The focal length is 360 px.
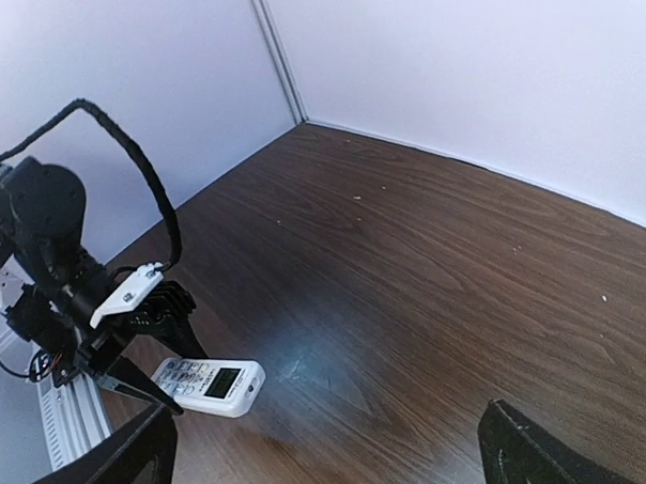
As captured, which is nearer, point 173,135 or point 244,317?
point 244,317

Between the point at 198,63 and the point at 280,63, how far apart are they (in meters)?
0.220

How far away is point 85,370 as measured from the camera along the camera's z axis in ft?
0.774

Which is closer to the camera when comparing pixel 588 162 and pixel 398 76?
pixel 588 162

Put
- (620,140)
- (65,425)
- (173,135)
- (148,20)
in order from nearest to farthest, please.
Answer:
(620,140)
(65,425)
(148,20)
(173,135)

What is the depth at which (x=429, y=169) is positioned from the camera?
0.616 m

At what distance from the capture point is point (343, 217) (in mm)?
586

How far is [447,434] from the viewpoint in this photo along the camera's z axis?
30.6 cm

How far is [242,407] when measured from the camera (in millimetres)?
237

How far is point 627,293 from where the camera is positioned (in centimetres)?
33.6

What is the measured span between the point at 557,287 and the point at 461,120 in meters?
0.339

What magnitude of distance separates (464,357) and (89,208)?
0.746 m

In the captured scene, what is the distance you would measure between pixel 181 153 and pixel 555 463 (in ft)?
2.769

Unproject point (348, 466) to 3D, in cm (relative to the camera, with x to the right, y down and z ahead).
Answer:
(2.5, 22.0, 30.9)

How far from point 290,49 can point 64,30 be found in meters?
0.526

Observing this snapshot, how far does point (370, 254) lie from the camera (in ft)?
1.667

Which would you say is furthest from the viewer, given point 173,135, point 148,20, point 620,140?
point 173,135

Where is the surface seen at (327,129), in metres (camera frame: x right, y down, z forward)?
(0.011, -0.266, 0.835)

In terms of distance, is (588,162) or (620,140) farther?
(588,162)

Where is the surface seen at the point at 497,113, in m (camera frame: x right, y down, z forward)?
(0.282, -0.205, 0.513)

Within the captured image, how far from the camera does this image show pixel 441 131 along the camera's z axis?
2.070 feet

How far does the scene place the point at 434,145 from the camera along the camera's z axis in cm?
66.3

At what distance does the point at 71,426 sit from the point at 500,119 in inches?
32.49
